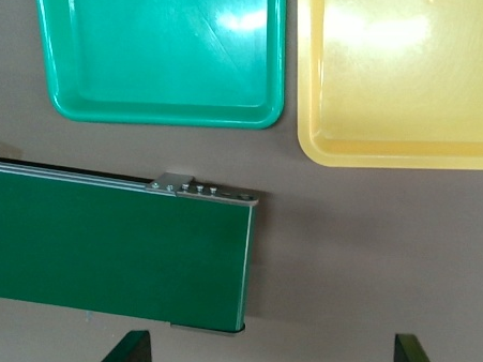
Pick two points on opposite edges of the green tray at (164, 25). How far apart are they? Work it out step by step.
True size ≈ 25.0 cm
Edges: (42, 31), (283, 31)
Size in the image = 283 - 42 = 241 px
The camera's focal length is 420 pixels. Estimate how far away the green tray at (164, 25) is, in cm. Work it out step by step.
Distance = focal length * true size / size in the image = 420 * 25.0 / 241 = 43.6 cm
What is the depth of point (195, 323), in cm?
46.2
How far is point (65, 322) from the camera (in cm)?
55.4
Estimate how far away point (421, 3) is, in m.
0.418
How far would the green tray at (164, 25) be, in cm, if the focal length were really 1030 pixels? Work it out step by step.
Distance = focal length * true size / size in the image = 1030 * 25.0 / 241 = 106.8 cm
